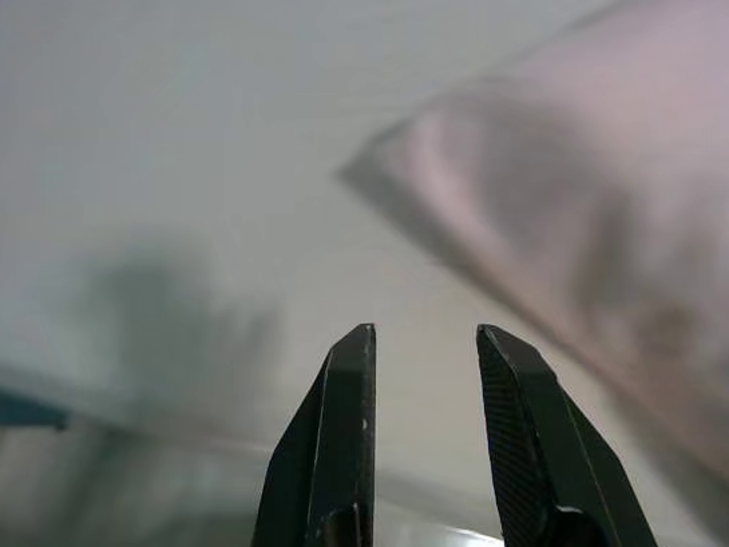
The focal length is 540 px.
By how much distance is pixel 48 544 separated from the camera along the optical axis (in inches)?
34.53

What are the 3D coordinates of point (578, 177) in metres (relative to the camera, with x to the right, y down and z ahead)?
(0.093, -0.042, 0.233)

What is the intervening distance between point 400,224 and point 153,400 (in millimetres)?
183

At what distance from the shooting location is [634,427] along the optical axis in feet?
0.915

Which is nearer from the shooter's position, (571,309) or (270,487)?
(270,487)

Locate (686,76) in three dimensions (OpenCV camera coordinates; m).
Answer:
(0.130, -0.080, 0.214)

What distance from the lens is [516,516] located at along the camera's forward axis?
7.9cm

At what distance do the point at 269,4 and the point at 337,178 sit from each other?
0.547 ft

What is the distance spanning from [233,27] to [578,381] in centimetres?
34.6

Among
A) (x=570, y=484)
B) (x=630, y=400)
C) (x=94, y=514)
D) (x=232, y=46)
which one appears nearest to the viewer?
(x=570, y=484)

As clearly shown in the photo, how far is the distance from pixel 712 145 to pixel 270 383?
9.69 inches

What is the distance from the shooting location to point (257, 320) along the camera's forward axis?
32.6cm

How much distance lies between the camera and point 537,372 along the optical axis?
0.087 metres

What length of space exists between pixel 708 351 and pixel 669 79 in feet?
0.366

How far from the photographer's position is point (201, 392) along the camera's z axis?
32.1 cm

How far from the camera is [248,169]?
361mm

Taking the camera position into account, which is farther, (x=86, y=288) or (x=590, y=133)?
(x=86, y=288)

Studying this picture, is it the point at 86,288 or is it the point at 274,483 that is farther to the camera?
the point at 86,288

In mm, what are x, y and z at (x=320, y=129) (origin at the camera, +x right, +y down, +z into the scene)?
(-30, -98, 368)

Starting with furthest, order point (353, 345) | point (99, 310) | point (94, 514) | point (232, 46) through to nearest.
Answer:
point (94, 514) > point (232, 46) > point (99, 310) > point (353, 345)

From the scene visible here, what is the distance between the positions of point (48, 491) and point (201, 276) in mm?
730

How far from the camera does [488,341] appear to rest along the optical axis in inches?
4.07

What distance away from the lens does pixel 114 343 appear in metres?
0.335
